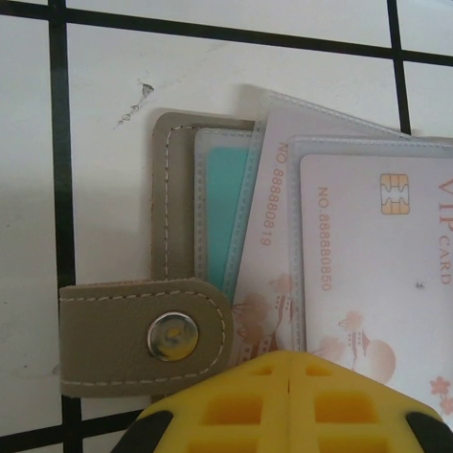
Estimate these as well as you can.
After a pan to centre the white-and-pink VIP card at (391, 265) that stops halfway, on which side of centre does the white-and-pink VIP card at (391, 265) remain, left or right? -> right
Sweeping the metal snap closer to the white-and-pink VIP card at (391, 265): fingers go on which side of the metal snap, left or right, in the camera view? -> left
